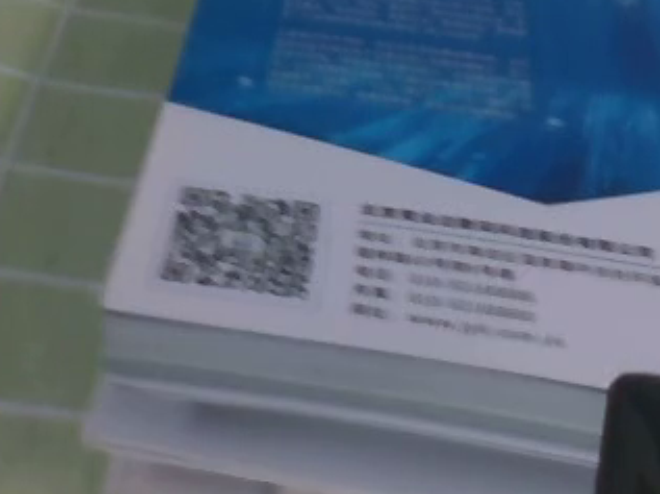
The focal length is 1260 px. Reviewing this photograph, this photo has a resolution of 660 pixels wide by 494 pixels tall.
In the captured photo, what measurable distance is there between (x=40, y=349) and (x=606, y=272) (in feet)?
0.404

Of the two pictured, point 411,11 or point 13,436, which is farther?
point 411,11

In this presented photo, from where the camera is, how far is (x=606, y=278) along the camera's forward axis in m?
0.240

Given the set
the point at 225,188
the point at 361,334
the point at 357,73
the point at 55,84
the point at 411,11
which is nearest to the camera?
the point at 361,334

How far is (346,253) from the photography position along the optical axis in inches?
9.21

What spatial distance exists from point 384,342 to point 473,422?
0.023 m

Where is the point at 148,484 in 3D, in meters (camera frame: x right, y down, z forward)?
(-0.036, 0.047, 0.251)

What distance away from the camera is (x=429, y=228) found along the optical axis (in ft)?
0.796

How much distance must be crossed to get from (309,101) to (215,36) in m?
0.030

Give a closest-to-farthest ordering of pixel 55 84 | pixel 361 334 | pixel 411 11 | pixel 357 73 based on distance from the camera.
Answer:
pixel 361 334 → pixel 357 73 → pixel 411 11 → pixel 55 84

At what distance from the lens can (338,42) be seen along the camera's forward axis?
0.285 m

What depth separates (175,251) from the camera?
0.228 m

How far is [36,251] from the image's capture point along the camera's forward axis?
301mm

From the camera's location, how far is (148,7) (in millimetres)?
389

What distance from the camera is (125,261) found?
0.224 m

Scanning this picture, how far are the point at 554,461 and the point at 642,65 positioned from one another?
9.6 centimetres

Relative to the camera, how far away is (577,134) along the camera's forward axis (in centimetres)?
27.1

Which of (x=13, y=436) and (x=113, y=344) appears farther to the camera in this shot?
(x=13, y=436)

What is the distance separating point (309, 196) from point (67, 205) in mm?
94

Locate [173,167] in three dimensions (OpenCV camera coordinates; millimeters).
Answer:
(-30, -15, 245)

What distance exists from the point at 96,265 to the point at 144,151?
47 mm

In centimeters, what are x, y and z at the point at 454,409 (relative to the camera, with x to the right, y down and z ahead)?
(2.2, 2.9, 22.6)

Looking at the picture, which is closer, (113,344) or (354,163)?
(113,344)
